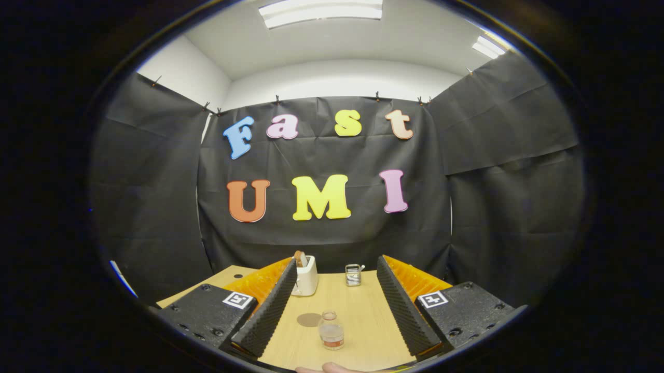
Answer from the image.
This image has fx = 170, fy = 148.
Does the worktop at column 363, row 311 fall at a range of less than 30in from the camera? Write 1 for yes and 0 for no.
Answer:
1
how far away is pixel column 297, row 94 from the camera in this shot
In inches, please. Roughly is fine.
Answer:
approx. 49in
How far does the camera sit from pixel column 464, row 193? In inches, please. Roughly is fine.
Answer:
approx. 35in
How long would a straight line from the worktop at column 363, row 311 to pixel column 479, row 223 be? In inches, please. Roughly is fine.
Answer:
approx. 34in
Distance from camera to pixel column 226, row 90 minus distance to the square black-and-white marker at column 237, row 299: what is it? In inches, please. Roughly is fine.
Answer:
approx. 50in
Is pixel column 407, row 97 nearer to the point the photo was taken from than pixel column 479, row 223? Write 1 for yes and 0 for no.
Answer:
0
